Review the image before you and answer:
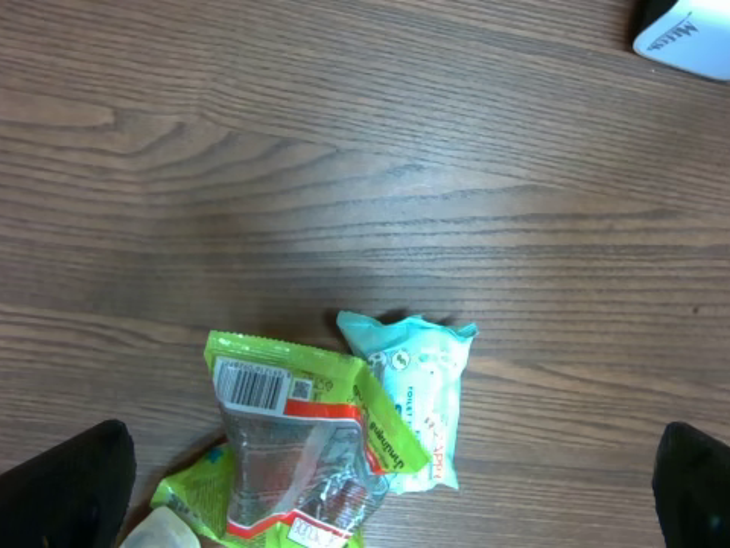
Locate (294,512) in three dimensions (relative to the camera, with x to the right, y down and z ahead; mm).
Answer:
(-40, 135, 281)

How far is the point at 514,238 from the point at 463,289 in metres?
0.05

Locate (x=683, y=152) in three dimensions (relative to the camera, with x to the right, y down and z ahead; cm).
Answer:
(22.2, -8.4, 33.2)

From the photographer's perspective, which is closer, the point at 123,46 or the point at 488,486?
the point at 123,46

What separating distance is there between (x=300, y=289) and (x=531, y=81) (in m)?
0.20

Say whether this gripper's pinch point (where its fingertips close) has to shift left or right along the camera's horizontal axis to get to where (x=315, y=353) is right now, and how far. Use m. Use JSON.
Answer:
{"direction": "left", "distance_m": 0.029}

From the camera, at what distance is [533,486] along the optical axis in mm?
348

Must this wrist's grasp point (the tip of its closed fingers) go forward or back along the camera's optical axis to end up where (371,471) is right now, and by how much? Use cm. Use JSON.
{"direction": "forward", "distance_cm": 16.8}

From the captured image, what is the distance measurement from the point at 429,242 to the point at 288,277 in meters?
0.09

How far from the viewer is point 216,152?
0.30 metres

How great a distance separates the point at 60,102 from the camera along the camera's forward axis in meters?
0.29

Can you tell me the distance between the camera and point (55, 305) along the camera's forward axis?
30.3 centimetres

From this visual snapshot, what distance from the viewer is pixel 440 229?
32.1 cm

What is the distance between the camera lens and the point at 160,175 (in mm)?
301

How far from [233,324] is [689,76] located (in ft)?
1.14

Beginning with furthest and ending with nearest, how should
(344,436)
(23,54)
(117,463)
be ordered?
(23,54)
(344,436)
(117,463)

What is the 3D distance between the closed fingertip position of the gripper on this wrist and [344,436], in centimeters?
17.9

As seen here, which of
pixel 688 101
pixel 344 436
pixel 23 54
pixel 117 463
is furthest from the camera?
pixel 688 101

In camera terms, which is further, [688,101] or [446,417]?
[688,101]

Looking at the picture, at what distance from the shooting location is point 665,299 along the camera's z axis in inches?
13.46

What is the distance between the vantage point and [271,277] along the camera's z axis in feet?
1.03

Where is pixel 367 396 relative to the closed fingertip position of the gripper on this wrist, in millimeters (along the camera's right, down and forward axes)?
(-2, 32, 171)

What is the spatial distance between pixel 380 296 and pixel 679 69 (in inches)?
10.01

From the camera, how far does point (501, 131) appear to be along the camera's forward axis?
1.043 ft

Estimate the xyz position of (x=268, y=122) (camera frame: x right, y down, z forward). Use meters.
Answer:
(-0.059, -0.092, 0.304)

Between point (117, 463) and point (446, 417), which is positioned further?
point (446, 417)

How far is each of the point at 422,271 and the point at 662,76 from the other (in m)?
0.21
